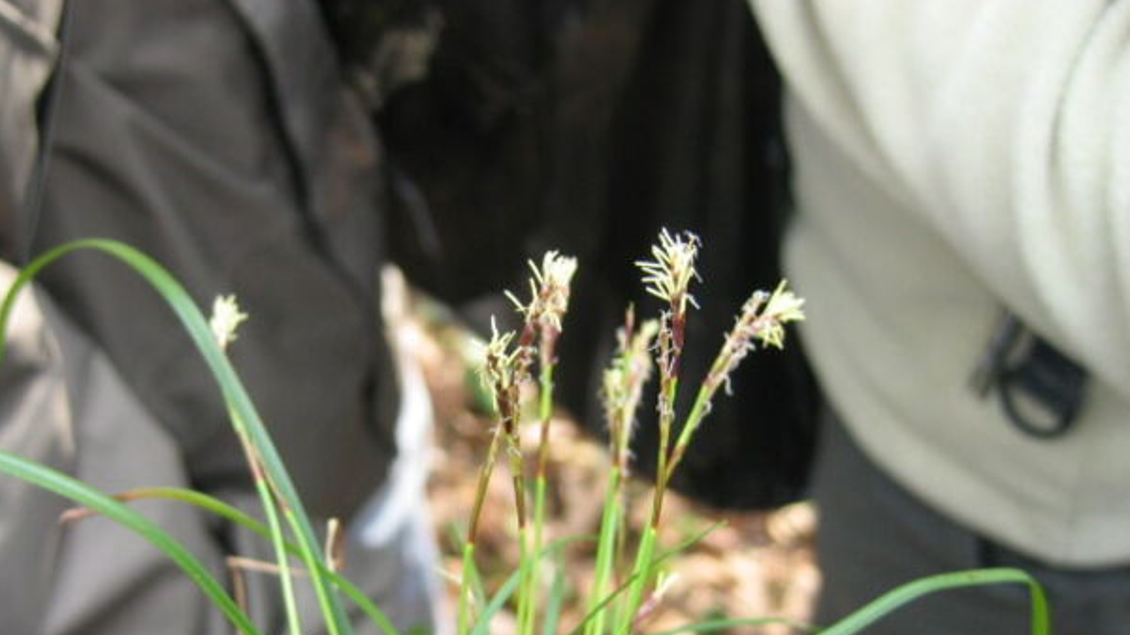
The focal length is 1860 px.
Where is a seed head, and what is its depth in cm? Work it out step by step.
Position in the image: (626, 385)
Endpoints: (622, 470), (631, 317)
Size in pixels = √((631 − 622)² + (470 − 317)²) = 153 px
Actual size ≈ 2.5 cm
Depth = focal length × actual size ÷ size in pixels = 1860 × 2.5 ÷ 153 = 30.4 cm
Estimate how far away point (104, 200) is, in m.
0.431
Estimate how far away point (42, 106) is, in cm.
40.9
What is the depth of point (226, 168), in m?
0.447
